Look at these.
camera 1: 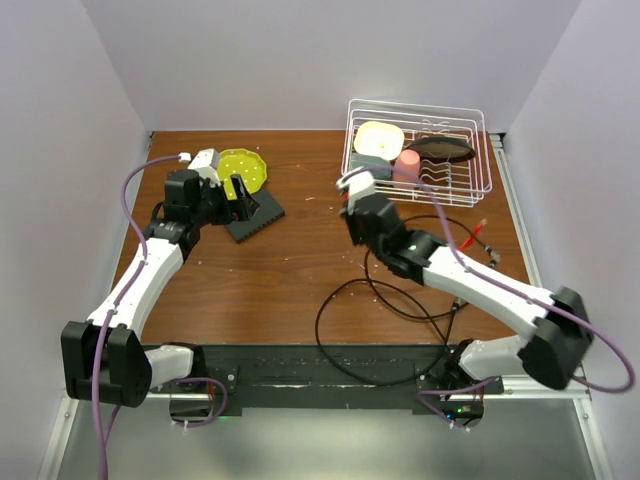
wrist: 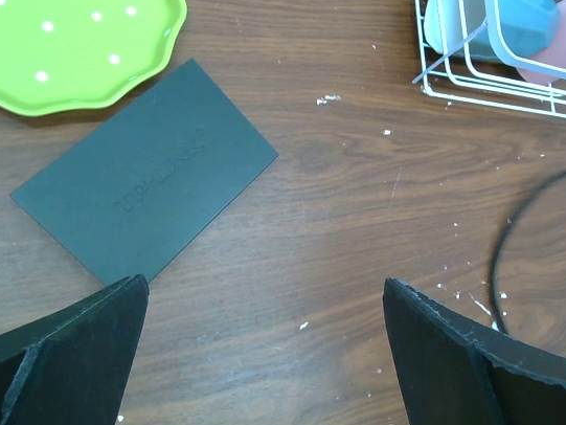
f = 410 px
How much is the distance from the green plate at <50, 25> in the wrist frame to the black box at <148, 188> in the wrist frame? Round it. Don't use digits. fourteen centimetres
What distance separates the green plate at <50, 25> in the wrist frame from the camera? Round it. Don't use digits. twenty-nine centimetres
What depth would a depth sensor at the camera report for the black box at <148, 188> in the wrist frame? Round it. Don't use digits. twenty-eight centimetres
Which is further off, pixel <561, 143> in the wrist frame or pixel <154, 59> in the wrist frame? pixel <561, 143> in the wrist frame
